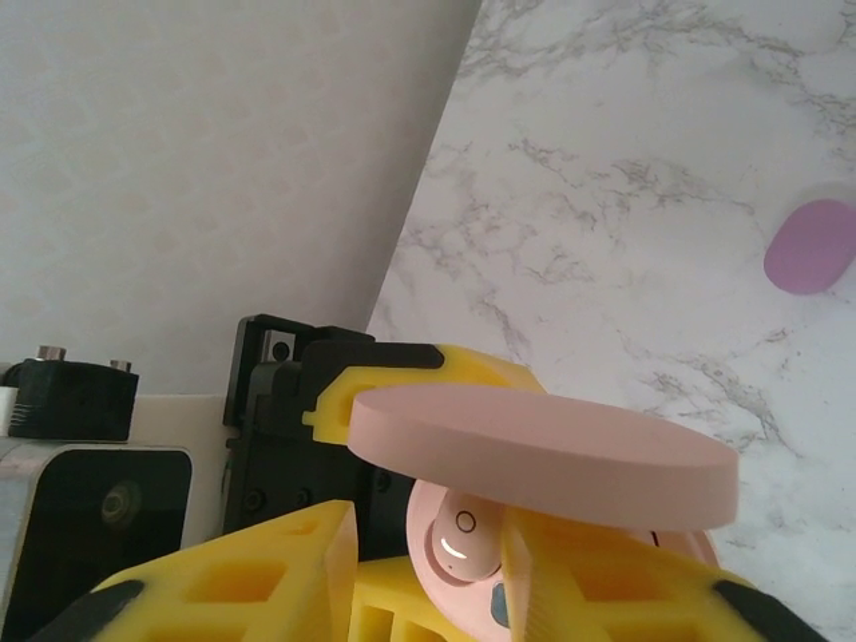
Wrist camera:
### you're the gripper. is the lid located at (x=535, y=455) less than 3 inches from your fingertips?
Yes

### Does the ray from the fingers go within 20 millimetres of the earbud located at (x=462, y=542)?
Yes

